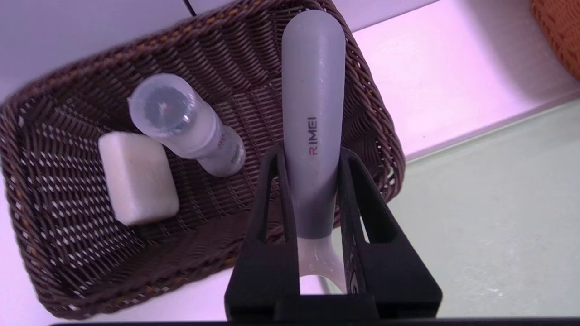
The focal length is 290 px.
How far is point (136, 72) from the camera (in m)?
0.259
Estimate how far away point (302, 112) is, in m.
0.130
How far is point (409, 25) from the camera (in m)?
0.349
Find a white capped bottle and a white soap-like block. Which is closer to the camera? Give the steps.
White capped bottle: pixel (181, 122), depth: about 16.6 cm
White soap-like block: pixel (135, 176), depth: about 26.8 cm
Comparison: 16.6 < 26.8
Answer: white capped bottle
